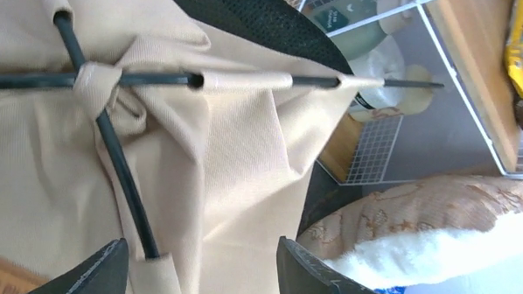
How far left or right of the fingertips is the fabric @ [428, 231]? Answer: Right by 0.229 m
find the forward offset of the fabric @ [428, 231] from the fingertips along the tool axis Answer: 0.138 m
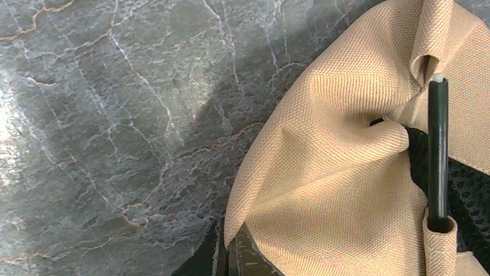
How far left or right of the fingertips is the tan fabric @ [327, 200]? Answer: Right by 0.037 m
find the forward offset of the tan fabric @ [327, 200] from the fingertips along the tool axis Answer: 0.008 m
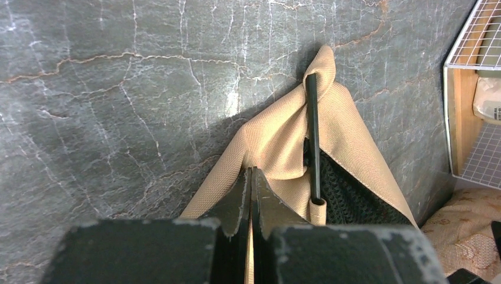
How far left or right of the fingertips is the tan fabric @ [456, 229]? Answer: Right by 0.319 m
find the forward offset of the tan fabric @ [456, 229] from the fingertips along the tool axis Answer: 0.066 m
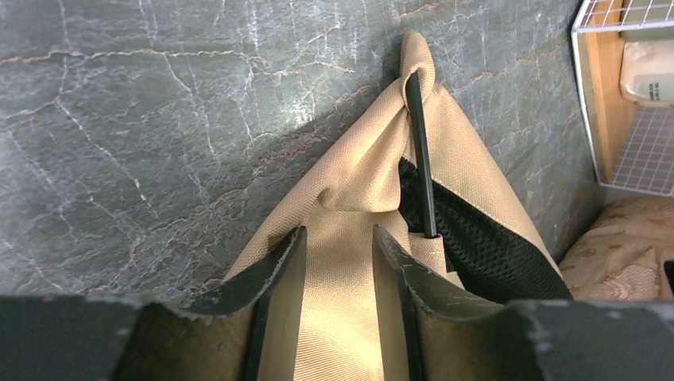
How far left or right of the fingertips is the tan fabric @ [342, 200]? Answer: Right by 0.002 m
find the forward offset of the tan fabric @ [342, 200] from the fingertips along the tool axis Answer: 0.012 m
